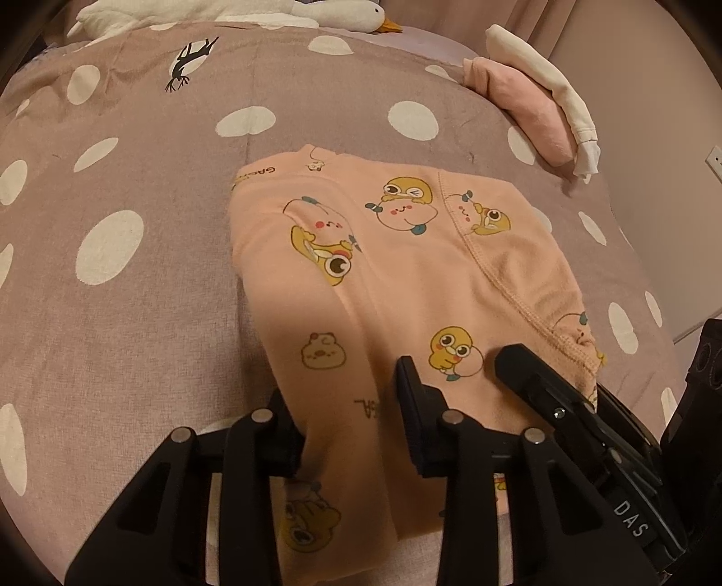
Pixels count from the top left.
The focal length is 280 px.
Tell me the distance between the mauve bedspread at column 136, row 315 and the peach garment at column 406, row 252. A rough figure will do. Answer in a sentence. -> A straight line from the mauve bedspread at column 136, row 315 to the peach garment at column 406, row 252 would be 156 mm long.
Along the viewing direction, how far away is the mauve bedspread at column 136, row 315? A rough figure will do. Answer in a sentence. -> Along the camera's viewing axis, the mauve bedspread at column 136, row 315 is 116 mm out.
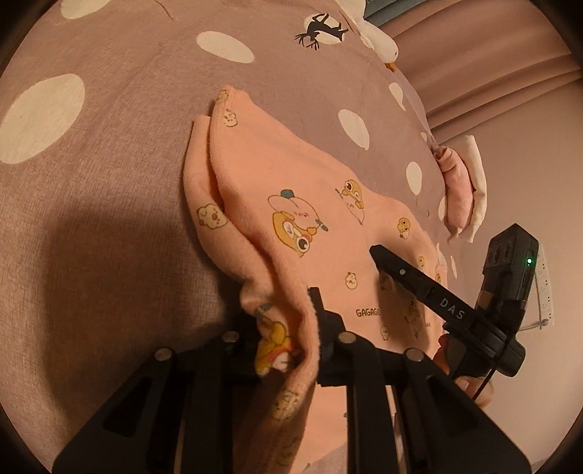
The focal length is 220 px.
Tell me the distance between the spot at pixel column 173, row 221 and the spot at pixel column 391, row 299. A rough figure will do. Answer in a sentence. -> A straight line from the spot at pixel column 173, row 221 to the spot at pixel column 391, row 299 would be 176 mm long.
Along the viewing direction, how far away is the brown bedspread at column 109, row 153? A rough figure will do. Answer in a sentence. -> Along the camera's viewing axis, the brown bedspread at column 109, row 153 is 77 mm out.
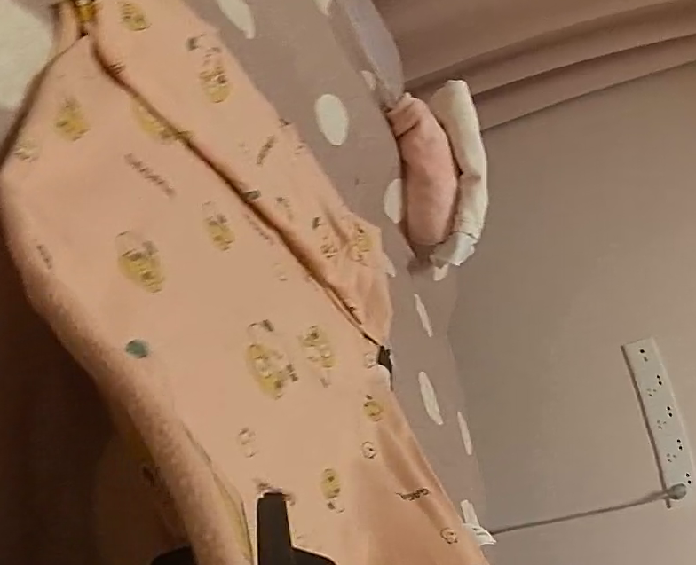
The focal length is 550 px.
Tell me the distance between the wall power strip at column 660, row 422 and the small peach garment at column 184, row 254. A rough figure will do. Answer in a sentence. -> A straight line from the wall power strip at column 660, row 422 to the small peach garment at column 184, row 254 would be 1257 mm long.
Along the viewing direction, how far away is the wall power strip at column 660, row 422? A rough figure will do. Answer in a sentence. -> Along the camera's viewing axis, the wall power strip at column 660, row 422 is 1122 mm out.
